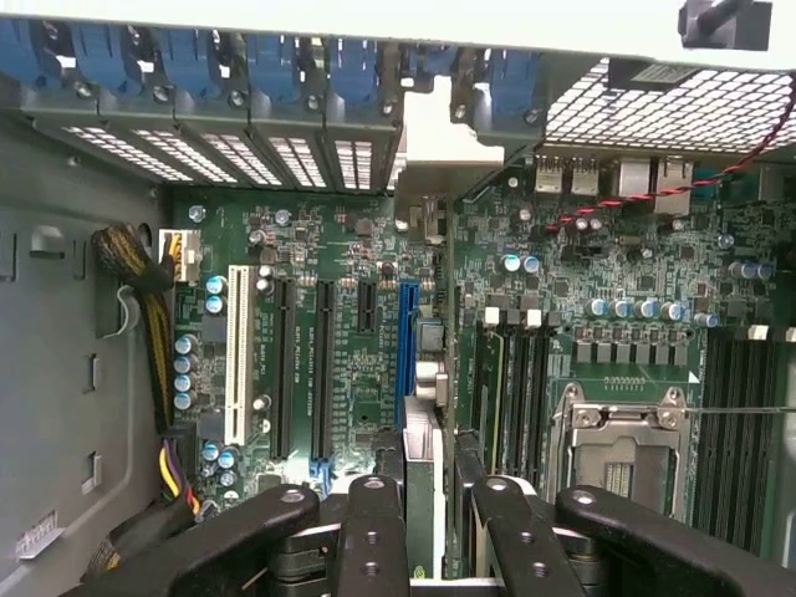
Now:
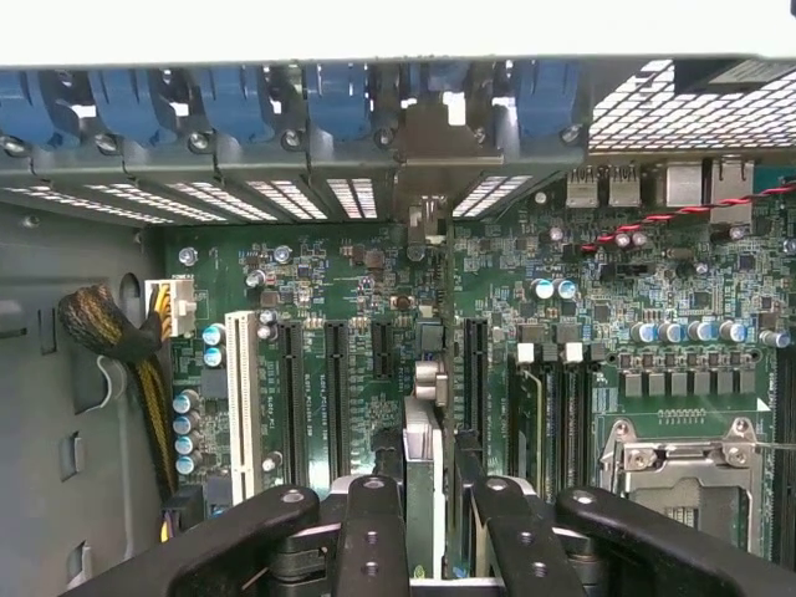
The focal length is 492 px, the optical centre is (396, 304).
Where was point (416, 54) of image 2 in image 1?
[417, 37]
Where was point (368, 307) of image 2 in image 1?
[356, 270]
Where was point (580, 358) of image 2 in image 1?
[538, 324]
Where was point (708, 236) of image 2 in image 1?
[655, 228]
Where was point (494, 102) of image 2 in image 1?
[474, 87]
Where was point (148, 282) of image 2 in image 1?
[162, 231]
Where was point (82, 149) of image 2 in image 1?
[141, 97]
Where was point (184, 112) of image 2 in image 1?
[226, 74]
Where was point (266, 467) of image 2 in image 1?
[257, 405]
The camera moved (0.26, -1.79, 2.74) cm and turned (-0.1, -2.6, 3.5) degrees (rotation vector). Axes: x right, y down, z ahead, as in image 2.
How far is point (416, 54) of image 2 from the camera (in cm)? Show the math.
Same point in image 1: (417, 37)
Lens distortion: small
With the camera's turn undone = (417, 37) rotated by (0.1, 2.6, -3.5) degrees = (423, 34)
Disparity in y = 34 − 54 = -20 px
Pixels from centre = 34 − 304 = -270 px
Depth = (focal length × move down − pixels from centre × move ahead) / disparity = (492 × (-1.79) − (-270) × 2.74) / (-20) = (-880.68 − (-739.8)) / (-20) = -140.88 / (-20) = 7.0 cm
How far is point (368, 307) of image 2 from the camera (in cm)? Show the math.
Same point in image 1: (356, 270)
Lens distortion: small
With the camera's turn undone = (356, 270) rotated by (0.1, 2.6, -3.5) degrees = (376, 271)
Disparity in y = 271 − 307 = -36 px
Pixels from centre = 271 − 304 = -33 px
Depth = (focal length × move down − pixels from centre × move ahead) / disparity = (492 × (-1.79) − (-33) × 2.74) / (-36) = (-880.68 − (-90.42)) / (-36) = -790.26 / (-36) = 22.0 cm
